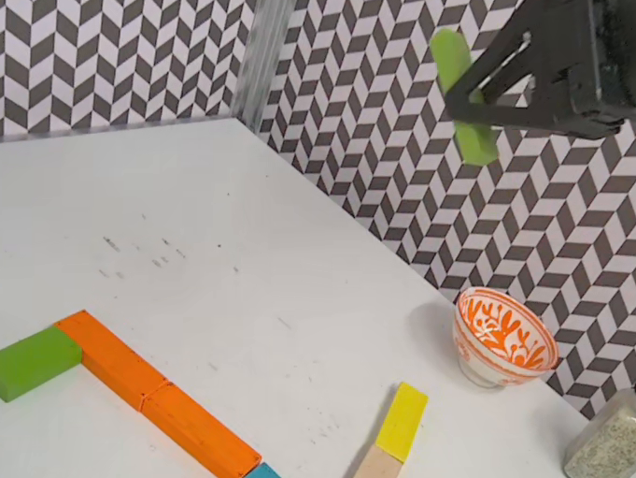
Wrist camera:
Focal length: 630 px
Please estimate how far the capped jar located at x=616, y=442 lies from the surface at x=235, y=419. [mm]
About 325 mm
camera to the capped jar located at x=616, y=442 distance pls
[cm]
About 51.9 cm
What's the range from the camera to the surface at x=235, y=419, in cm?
About 47.2 cm
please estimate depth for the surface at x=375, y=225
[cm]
About 84.3 cm
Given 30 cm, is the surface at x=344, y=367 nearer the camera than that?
No
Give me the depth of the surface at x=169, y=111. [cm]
About 83.6 cm
